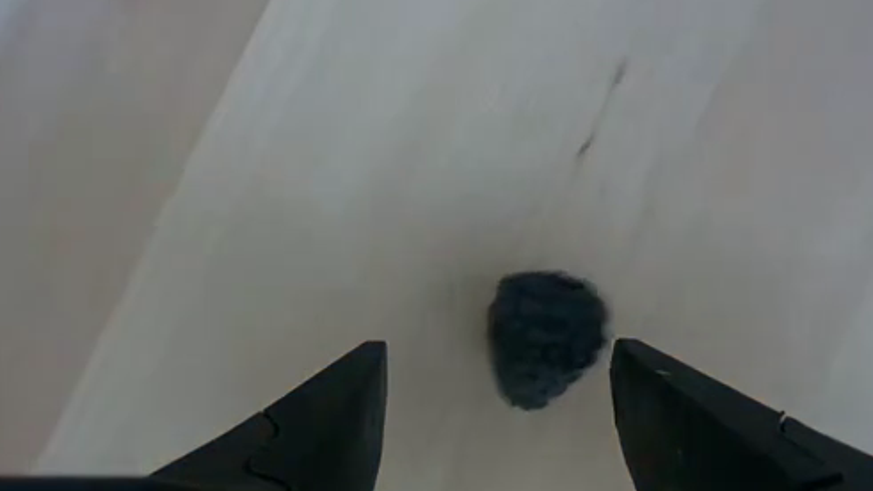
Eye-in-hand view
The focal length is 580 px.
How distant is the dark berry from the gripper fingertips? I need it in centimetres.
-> 1.3 cm.
